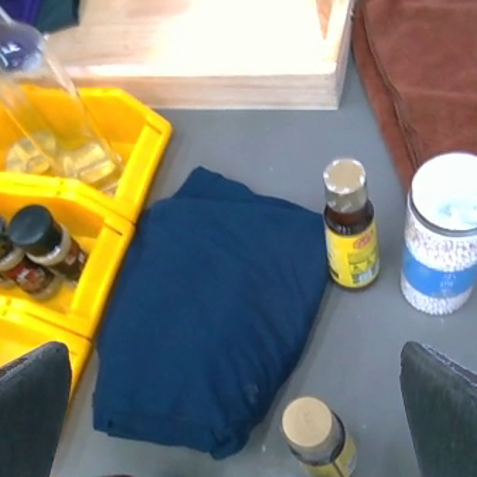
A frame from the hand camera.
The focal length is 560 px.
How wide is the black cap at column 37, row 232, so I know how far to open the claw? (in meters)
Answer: 0.038 m
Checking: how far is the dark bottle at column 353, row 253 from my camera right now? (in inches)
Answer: About 16.7 in.
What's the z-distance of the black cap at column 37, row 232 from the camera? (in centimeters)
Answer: Looks like 45.6 cm.
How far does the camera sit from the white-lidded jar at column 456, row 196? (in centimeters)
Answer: Somewhere near 34.3 cm.
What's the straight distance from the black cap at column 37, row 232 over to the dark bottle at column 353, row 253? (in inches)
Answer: It's about 10.1 in.
